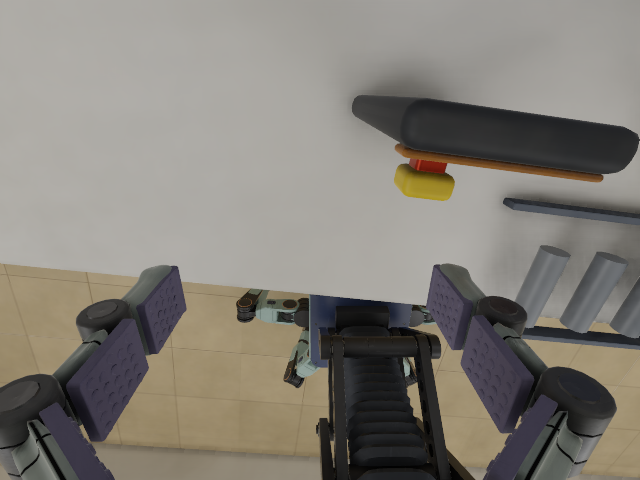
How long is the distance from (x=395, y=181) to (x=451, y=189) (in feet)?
0.134

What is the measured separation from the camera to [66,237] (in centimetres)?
35.6

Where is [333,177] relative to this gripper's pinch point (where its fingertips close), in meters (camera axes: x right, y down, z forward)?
(0.020, -0.085, 0.194)

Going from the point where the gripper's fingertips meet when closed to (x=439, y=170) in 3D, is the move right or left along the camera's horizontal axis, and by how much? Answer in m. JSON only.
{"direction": "right", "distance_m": 0.088}

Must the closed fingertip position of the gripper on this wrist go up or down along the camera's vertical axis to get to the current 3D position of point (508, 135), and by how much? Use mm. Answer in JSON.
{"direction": "up", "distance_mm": 61}

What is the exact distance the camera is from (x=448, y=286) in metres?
0.121

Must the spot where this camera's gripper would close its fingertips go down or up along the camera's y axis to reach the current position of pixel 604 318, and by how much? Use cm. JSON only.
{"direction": "down", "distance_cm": 8.3}

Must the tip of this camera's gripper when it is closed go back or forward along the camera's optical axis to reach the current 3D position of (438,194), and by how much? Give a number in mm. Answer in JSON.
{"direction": "forward", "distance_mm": 81}

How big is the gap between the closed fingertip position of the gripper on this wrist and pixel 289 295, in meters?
1.166

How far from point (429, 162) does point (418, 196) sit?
0.078ft

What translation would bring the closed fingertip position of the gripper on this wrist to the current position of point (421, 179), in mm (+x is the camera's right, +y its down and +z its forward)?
(74, -61, 76)

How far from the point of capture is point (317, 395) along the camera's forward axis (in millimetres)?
1525

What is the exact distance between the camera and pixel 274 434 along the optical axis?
1641 millimetres

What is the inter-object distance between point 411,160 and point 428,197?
0.101 feet

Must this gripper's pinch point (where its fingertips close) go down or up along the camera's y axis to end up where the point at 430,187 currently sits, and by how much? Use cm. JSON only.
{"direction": "up", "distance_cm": 5.6}

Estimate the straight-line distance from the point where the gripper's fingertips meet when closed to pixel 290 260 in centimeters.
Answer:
23.6

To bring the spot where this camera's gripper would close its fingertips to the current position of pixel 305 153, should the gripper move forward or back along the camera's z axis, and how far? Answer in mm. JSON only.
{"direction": "forward", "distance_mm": 183}

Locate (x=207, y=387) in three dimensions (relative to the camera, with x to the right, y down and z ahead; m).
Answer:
(-0.528, 0.692, 1.491)

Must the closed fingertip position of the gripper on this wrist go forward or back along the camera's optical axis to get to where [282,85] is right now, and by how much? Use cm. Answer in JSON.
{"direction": "forward", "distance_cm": 15.7}

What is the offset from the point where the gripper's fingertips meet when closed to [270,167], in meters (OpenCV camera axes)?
(-0.045, -0.095, 0.188)
